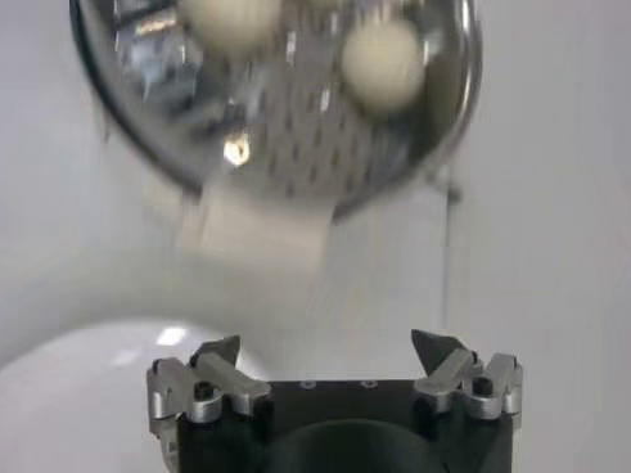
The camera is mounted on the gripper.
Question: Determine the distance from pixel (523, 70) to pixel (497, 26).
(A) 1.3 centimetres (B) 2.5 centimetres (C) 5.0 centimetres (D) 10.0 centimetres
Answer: (D)

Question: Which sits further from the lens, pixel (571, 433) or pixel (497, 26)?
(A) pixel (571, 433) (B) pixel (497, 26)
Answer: (B)

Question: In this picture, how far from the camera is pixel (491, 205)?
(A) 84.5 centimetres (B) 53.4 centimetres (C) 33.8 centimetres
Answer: (B)

